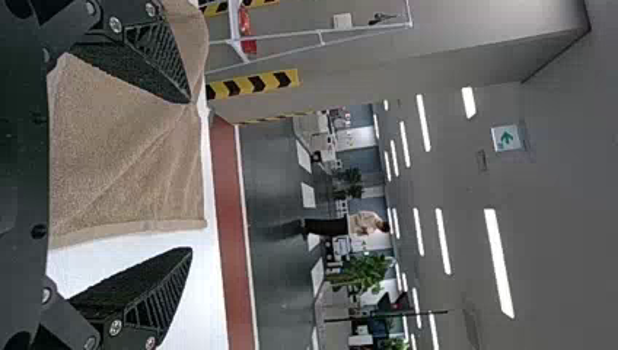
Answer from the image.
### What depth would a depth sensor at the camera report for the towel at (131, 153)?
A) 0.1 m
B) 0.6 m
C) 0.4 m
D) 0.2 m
C

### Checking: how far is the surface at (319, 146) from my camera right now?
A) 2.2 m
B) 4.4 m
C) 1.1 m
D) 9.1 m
D

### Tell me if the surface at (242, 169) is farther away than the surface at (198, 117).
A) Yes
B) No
A

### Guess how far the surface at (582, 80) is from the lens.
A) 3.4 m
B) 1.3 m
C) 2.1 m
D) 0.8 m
C

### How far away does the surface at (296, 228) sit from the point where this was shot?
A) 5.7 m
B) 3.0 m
A

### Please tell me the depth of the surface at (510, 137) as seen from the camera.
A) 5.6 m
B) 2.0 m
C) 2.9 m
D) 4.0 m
C

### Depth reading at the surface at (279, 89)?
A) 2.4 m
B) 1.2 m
A

